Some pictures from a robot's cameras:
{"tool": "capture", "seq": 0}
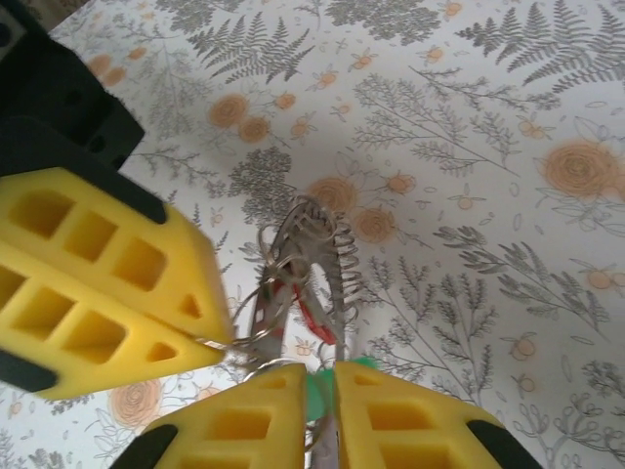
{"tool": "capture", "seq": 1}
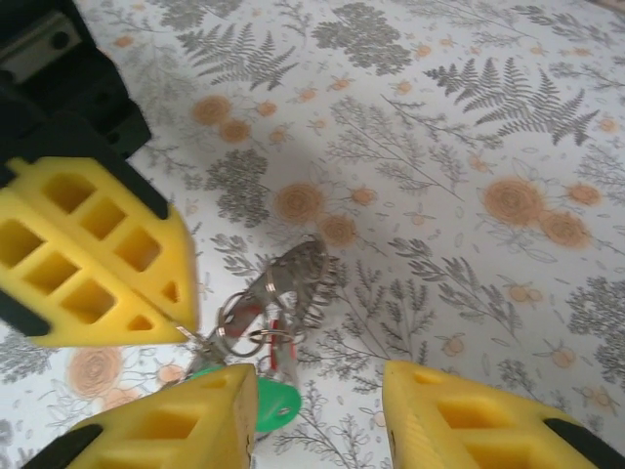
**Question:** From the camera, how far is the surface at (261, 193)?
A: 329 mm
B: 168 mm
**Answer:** A

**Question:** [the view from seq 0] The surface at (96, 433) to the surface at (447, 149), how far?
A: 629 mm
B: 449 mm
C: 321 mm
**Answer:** C

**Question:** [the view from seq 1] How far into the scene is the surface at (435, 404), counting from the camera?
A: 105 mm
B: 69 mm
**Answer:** B

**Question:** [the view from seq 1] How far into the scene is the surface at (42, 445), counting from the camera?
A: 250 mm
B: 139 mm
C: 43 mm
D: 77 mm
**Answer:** A

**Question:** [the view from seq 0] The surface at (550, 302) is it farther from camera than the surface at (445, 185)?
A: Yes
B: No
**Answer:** B

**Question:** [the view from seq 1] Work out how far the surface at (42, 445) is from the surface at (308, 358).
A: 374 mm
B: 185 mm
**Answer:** B

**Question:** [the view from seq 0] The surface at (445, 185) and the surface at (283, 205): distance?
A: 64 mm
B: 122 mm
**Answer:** B

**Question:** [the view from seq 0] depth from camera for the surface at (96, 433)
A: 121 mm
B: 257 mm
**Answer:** B

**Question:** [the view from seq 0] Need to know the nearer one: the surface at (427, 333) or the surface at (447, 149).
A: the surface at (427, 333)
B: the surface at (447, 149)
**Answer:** A

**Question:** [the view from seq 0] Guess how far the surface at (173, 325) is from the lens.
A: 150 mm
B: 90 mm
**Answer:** B

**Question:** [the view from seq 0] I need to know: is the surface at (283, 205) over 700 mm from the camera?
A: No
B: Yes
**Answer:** A

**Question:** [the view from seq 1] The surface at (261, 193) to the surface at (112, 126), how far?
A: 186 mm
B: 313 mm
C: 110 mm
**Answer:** A

